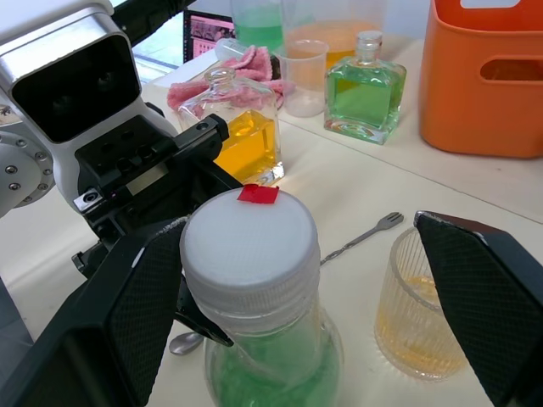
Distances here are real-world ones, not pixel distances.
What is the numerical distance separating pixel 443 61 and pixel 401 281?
10.23 inches

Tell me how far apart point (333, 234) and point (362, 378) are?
136mm

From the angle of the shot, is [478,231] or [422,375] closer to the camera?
[478,231]

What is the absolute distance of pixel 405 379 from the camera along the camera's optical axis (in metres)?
0.24

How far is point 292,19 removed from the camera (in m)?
0.52

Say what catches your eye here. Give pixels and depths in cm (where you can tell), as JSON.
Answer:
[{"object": "square bottle", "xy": [241, 128], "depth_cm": 34.2}, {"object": "glass", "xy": [425, 305]}]

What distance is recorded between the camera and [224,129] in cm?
16.0

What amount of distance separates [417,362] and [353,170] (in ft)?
0.78

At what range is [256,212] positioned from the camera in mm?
93

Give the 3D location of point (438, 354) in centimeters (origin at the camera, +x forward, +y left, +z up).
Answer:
(20.2, -10.2, -9.4)

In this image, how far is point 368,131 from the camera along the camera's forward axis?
434 millimetres

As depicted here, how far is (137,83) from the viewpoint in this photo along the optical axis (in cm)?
12.7

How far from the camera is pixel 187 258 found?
8.4 centimetres

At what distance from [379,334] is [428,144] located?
0.28 metres

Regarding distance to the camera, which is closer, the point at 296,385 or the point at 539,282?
the point at 539,282

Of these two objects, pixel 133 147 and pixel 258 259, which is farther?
pixel 133 147

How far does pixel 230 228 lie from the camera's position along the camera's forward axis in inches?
3.53

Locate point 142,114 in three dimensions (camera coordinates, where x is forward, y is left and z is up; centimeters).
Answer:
(14.5, 5.7, 3.8)
